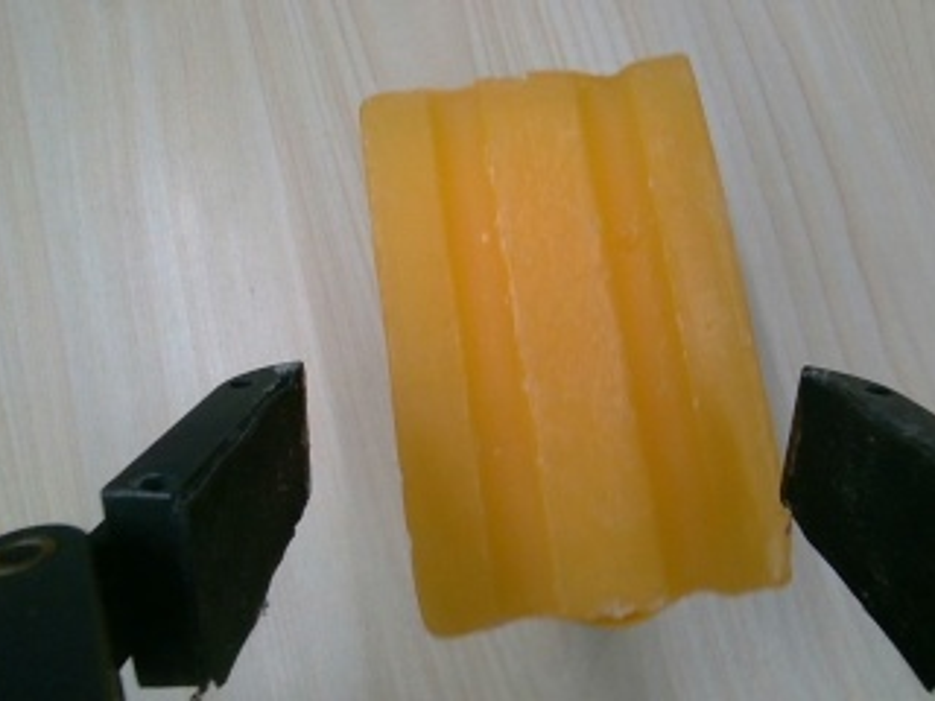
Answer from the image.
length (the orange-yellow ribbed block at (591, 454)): 11.1 centimetres.
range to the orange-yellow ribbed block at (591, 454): 12.0 centimetres.
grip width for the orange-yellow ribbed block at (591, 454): 7.1 centimetres.
